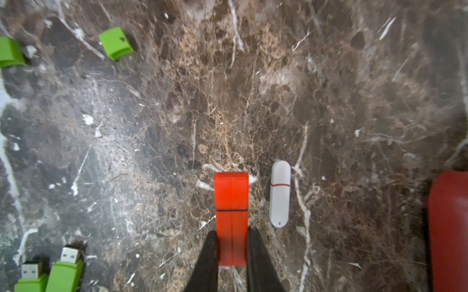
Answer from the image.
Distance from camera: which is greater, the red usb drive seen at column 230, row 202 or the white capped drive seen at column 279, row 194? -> the white capped drive
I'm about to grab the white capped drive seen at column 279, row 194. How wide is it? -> 1.9 cm
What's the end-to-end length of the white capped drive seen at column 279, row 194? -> 6.1 cm
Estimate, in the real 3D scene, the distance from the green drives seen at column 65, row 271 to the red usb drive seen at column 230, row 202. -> 16.4 cm
